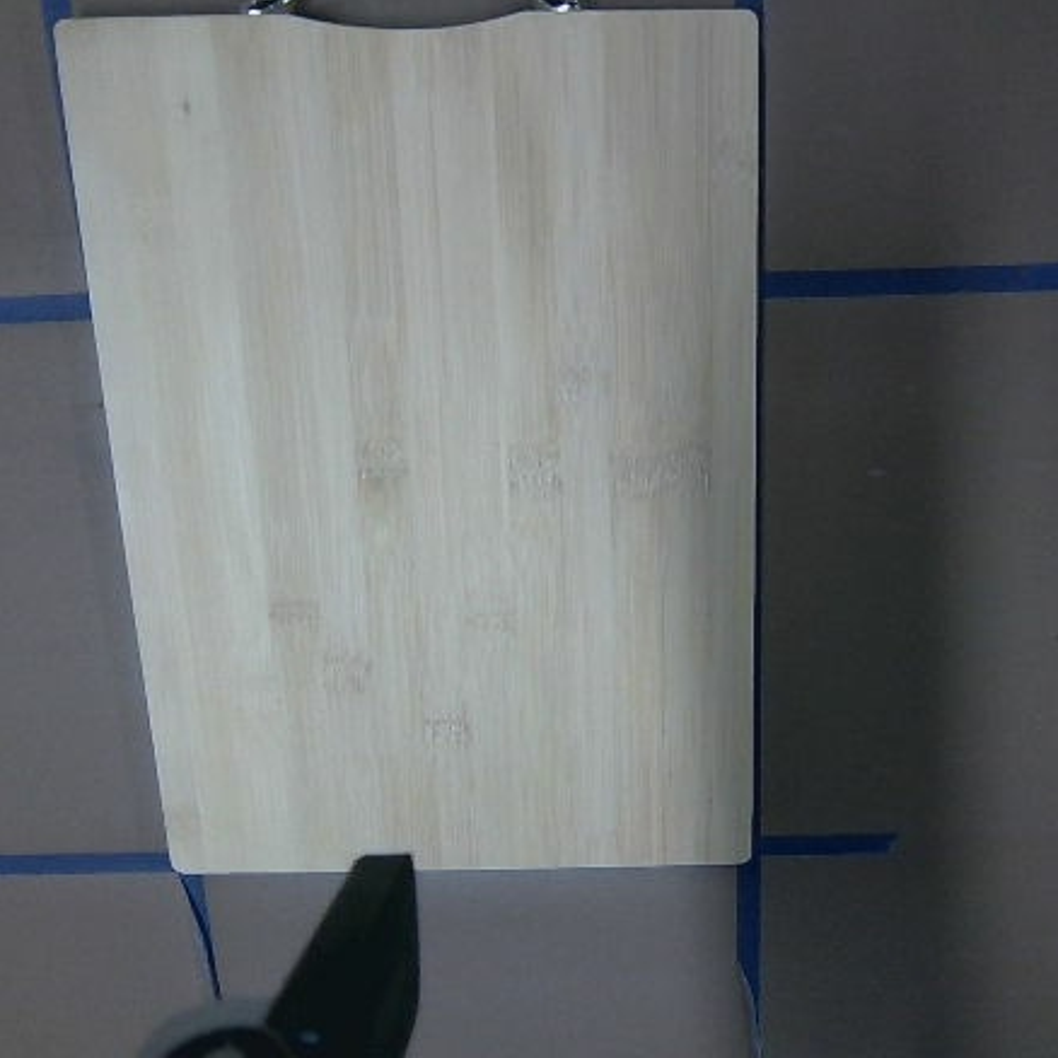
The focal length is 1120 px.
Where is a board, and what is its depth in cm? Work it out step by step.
Position in the image: (421, 278)
Endpoints: (407, 29), (418, 862)
Apparent span = √((418 − 407)² + (862 − 29)²) = 833 px
Physical span ≈ 32.3 cm
Distance from the camera = focal length × physical span / apparent span = 1120 × 32.3 / 833 = 43.4 cm
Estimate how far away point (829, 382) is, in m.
0.427
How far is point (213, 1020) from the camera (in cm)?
49.5
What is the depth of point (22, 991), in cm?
49.6
